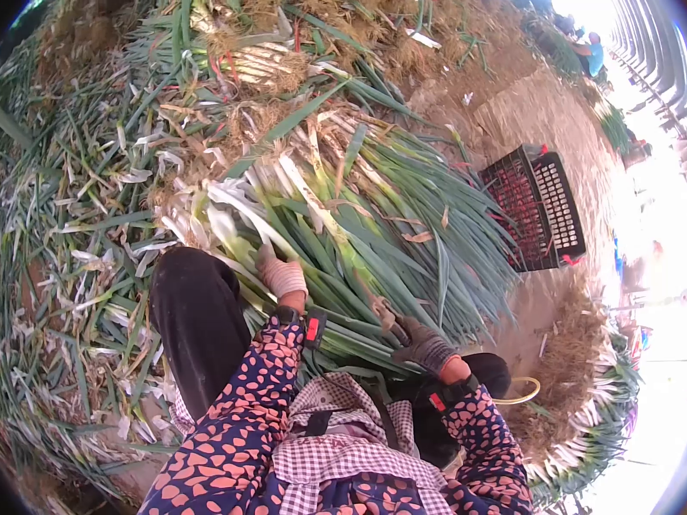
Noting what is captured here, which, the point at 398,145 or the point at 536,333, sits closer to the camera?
the point at 398,145

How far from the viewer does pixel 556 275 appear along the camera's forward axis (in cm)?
113.9

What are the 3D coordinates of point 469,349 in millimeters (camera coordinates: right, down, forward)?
(463, 341, 853)

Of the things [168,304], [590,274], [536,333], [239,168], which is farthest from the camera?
[590,274]

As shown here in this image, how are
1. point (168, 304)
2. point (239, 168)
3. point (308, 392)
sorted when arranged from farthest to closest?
point (239, 168), point (308, 392), point (168, 304)

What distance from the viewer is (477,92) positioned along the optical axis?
118.5cm

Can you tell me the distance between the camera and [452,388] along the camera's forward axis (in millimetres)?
401

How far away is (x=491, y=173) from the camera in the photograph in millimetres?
992

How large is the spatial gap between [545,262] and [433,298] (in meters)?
0.513

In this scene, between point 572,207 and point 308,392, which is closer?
point 308,392

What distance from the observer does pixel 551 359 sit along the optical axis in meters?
0.979

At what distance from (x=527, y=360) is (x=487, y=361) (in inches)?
32.91

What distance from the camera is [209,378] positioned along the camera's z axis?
0.290m

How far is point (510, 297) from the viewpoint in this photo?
101.2 cm

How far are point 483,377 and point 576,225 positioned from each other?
36.60 inches

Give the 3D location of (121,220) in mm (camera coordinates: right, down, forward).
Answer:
(-681, -114, 592)

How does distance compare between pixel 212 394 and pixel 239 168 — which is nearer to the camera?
pixel 212 394

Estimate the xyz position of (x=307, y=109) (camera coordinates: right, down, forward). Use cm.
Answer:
(-10.0, -40.8, 64.2)

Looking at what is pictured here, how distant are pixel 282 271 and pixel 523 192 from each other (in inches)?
41.59

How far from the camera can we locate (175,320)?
280 millimetres

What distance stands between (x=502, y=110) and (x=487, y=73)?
374 mm

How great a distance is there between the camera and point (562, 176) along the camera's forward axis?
85.9cm

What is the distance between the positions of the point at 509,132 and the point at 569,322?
1.151m
